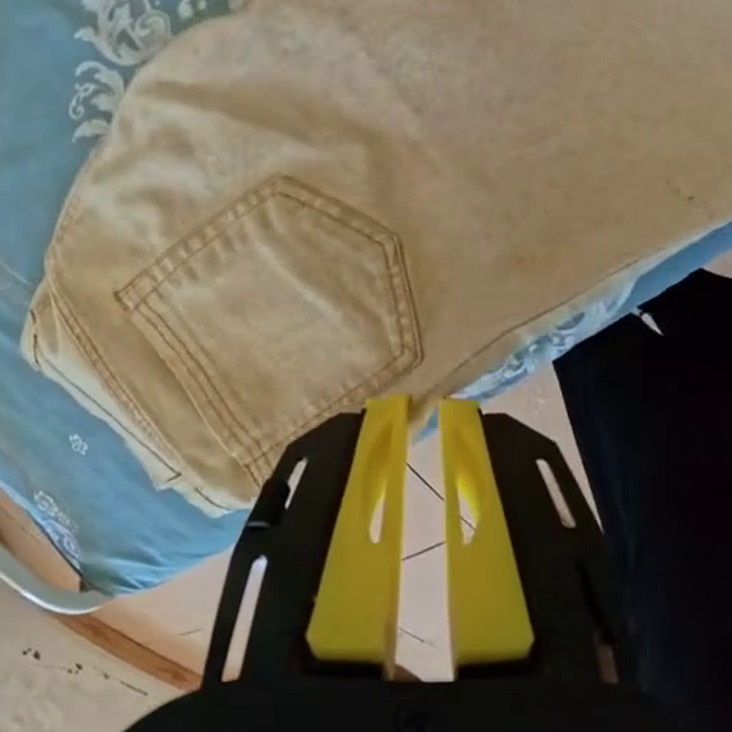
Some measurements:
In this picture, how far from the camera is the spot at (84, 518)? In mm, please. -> Approx. 434 millimetres.
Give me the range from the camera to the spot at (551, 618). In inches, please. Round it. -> Approx. 2 inches.
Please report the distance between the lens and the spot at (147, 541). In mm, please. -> Approx. 437 millimetres.
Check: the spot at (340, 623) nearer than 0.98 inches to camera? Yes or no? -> No.
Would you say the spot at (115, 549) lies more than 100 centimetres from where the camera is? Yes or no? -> No.
